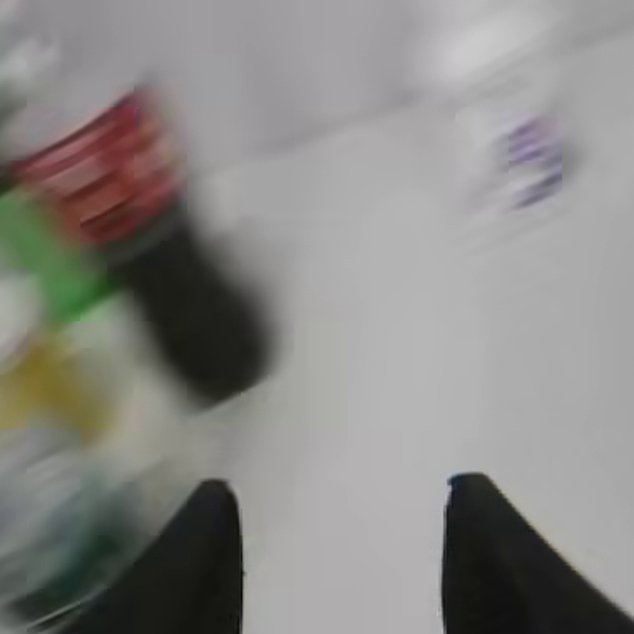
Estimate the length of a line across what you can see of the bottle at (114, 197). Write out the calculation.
Actual size ≈ 5.3 cm
Edges: (64, 230), (179, 156)
Size in pixels = √((179 - 64)² + (230 - 156)²) = 137 px
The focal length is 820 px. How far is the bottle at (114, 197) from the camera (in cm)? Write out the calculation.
Distance from the camera = focal length · actual size / size in pixels = 820 · 5.3 / 137 = 31.7 cm
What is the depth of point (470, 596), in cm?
10.1
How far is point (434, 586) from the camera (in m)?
0.272
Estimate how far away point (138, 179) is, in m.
0.308
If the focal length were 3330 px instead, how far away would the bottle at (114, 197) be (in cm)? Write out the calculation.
Distance from the camera = focal length · actual size / size in pixels = 3330 · 5.3 / 137 = 128.8 cm
